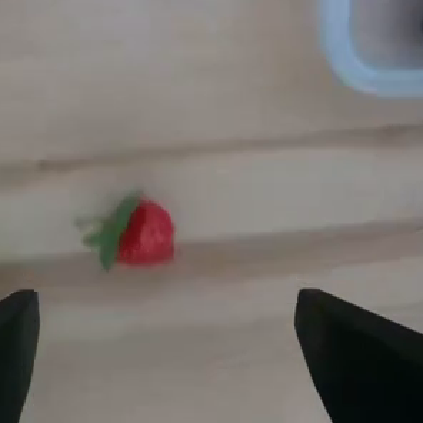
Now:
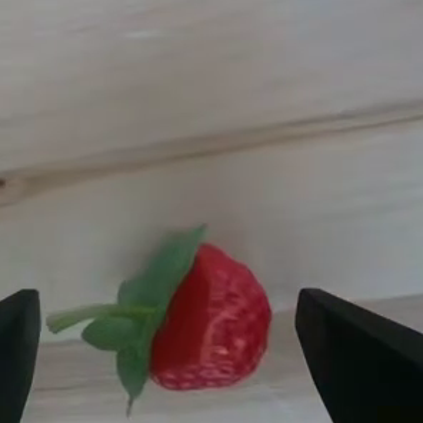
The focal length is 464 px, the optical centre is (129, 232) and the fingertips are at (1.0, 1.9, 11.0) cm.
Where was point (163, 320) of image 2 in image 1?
[126, 228]
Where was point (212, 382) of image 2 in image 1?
[147, 257]
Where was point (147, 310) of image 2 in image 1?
[115, 228]
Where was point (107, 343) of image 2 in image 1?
[95, 244]
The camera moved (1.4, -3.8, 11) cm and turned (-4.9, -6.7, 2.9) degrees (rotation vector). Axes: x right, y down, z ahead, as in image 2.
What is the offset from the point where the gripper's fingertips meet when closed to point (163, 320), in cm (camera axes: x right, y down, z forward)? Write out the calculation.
Same point in image 1: (126, 228)
Lens distortion: small
Corrected for the turn = (126, 228) rotated by (4.9, 6.7, -2.9) degrees = (179, 187)
Shift in y = 187 - 320 = -133 px
Pixels from centre = 187 - 232 = -45 px
Depth = (focal length · move down - pixels from centre · move ahead) / shift = (464 · (-3.8) - (-45) · 11) / (-133) = (-1763.2 - (-495)) / (-133) = -1268.2 / (-133) = 9.5 cm
Right of the camera = (x - centre x) · depth / focal length = (163 - 129) · 9.5 / 464 = 0.7 cm
Down from the camera = (y - centre y) · depth / focal length = (320 - 232) · 9.5 / 464 = 1.8 cm
From the fingertips = (right, down, depth) - fingertips = (0.7, 1.8, 9.5) - (1.0, 1.9, 11.0) = (-0.3, -0.1, -1.5) cm
Between the fingers? yes
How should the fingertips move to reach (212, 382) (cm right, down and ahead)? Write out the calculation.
Same point in image 1: (147, 257)
Lens distortion: small
Corrected for the turn = (147, 257) rotated by (4.9, 6.7, -2.9) degrees = (202, 215)
Shift in y = 215 - 382 = -167 px
Pixels from centre = 215 - 232 = -17 px
Depth = (focal length · move down - pixels from centre · move ahead) / shift = (464 · (-3.8) - (-17) · 11) / (-167) = (-1763.2 - (-187)) / (-167) = -1576.2 / (-167) = 9.4 cm
Right of the camera = (x - centre x) · depth / focal length = (212 - 129) · 9.4 / 464 = 1.7 cm
Down from the camera = (y - centre y) · depth / focal length = (382 - 232) · 9.4 / 464 = 3.0 cm
From the fingertips = (right, down, depth) - fingertips = (1.7, 3.0, 9.4) - (1.0, 1.9, 11.0) = (0.7, 1.1, -1.6) cm
Between the fingers? yes
